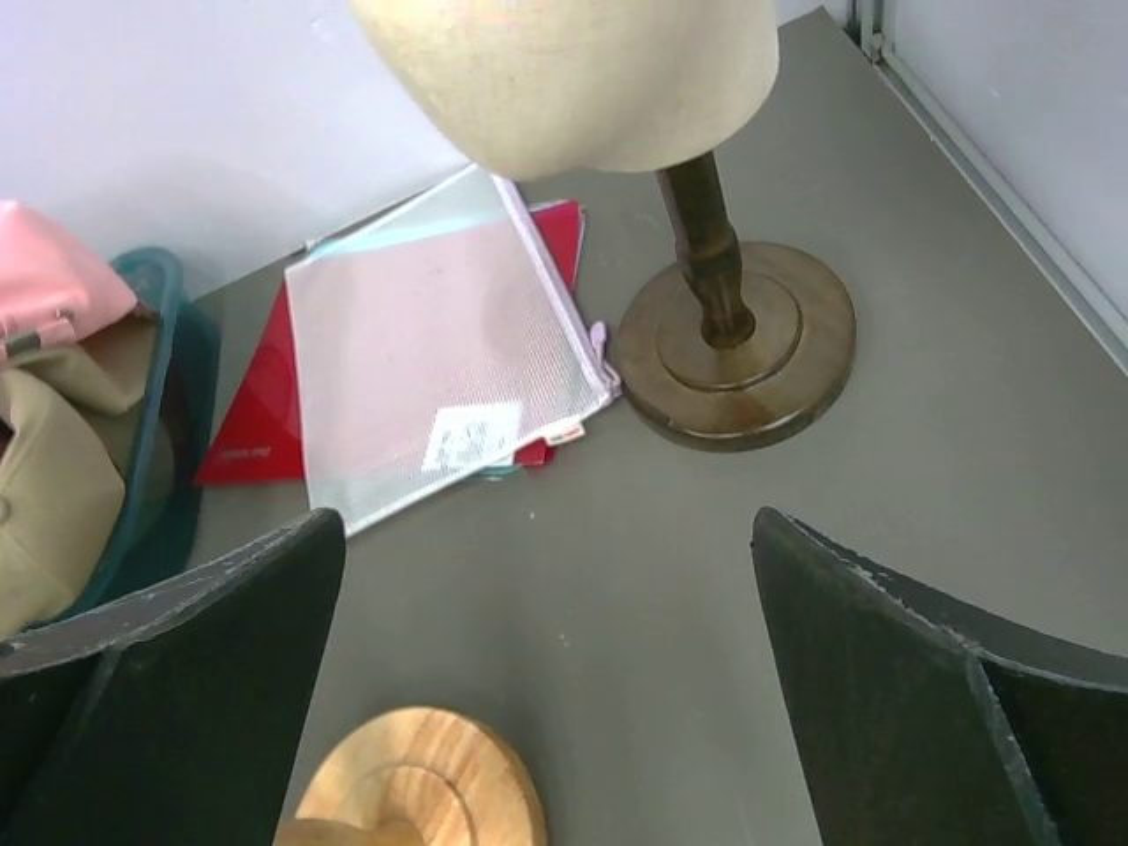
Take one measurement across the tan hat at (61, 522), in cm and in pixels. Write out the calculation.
Actual size ≈ 13.1 cm
Edge pixels: (61, 397), (61, 610)
Size in the image = 610 - 397 = 213 px
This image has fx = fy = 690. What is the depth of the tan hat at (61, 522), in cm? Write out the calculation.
Depth = focal length · actual size / size in the image = 690 · 13.1 / 213 = 42.4 cm
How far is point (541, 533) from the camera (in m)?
0.450
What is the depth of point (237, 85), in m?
0.562
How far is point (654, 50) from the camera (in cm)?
20.2
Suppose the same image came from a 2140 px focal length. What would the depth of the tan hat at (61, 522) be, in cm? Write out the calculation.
Depth = focal length · actual size / size in the image = 2140 · 13.1 / 213 = 131.6 cm
